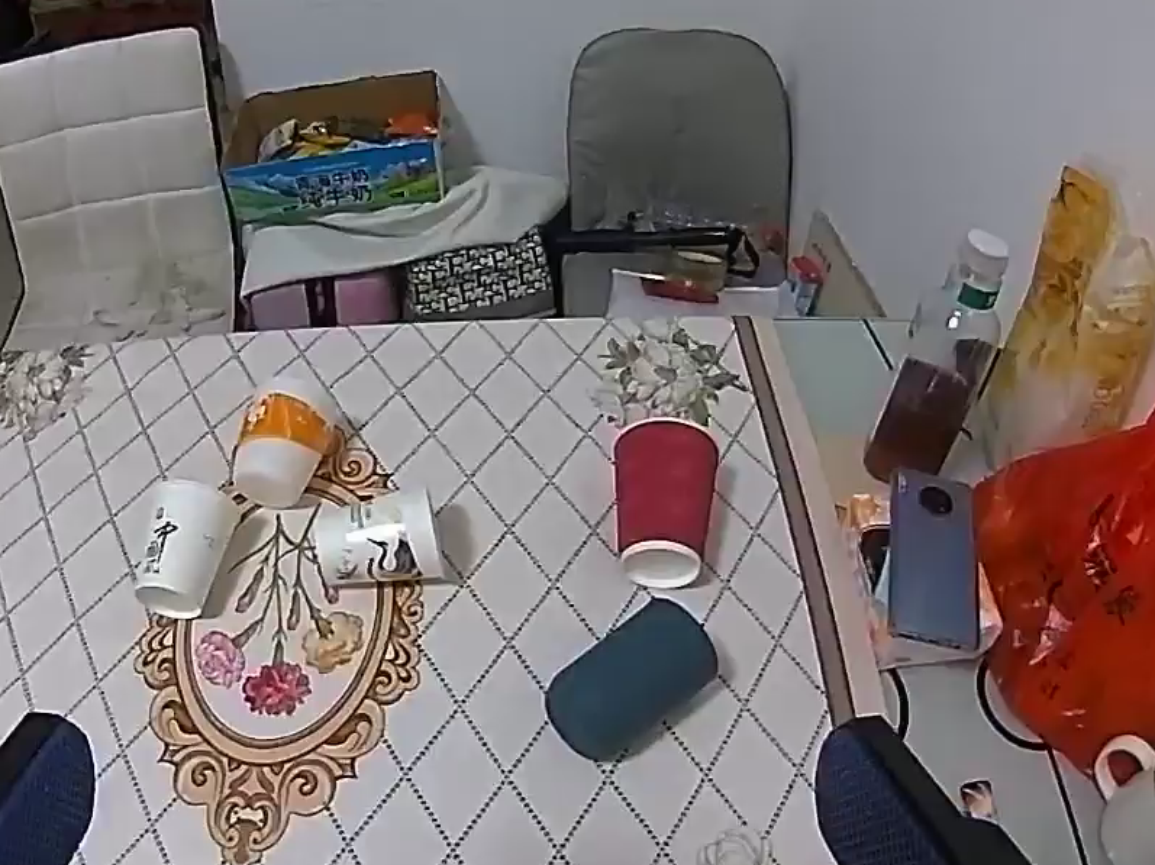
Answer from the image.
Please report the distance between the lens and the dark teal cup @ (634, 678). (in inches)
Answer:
21.6
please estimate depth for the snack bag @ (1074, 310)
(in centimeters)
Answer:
58.5
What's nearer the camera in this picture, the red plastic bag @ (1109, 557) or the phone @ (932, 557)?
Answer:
red plastic bag
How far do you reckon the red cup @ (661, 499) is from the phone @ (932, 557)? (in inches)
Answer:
8.3
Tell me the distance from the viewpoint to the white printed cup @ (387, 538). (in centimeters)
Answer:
63.4
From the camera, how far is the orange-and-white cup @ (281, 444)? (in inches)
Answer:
27.5
